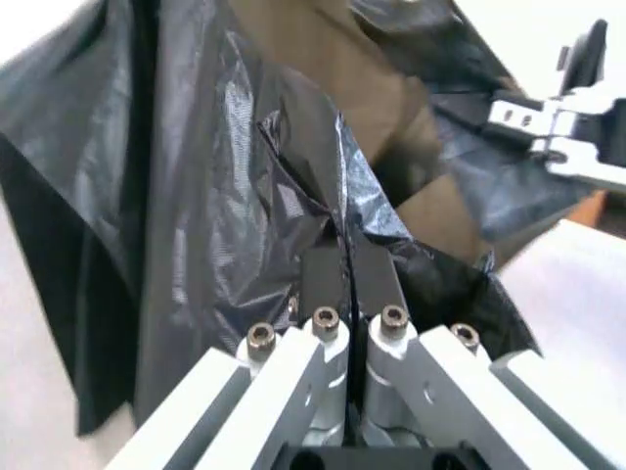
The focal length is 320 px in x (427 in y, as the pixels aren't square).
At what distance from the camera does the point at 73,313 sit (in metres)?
0.325

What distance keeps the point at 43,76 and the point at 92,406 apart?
0.838ft

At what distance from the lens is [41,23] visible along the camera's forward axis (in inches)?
10.77

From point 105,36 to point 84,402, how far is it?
0.923 ft

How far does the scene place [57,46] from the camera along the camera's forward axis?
0.256 meters

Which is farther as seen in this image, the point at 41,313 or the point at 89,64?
the point at 41,313

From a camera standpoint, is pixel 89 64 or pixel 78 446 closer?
pixel 89 64

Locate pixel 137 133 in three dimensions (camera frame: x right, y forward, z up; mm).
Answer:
(-155, 283, 69)

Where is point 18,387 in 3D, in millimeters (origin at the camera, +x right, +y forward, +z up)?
(-307, 332, -118)

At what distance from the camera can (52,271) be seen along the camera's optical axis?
302 millimetres

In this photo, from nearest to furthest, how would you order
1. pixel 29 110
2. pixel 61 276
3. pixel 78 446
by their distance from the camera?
pixel 29 110 → pixel 61 276 → pixel 78 446

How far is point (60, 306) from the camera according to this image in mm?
320

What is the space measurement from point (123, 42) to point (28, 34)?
0.260 ft

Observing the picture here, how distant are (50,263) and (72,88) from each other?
5.07 inches

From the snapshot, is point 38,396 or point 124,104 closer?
point 124,104

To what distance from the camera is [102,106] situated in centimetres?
26.3

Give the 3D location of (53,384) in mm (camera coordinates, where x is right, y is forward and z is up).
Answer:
(-289, 355, -124)

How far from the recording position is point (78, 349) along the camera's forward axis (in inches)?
12.99

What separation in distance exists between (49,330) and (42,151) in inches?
6.84

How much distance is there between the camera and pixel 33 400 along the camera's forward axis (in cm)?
34.6

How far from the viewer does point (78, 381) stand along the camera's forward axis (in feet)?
1.102

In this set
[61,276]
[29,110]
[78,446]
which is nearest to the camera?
[29,110]

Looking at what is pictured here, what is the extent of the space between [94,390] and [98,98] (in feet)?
0.769
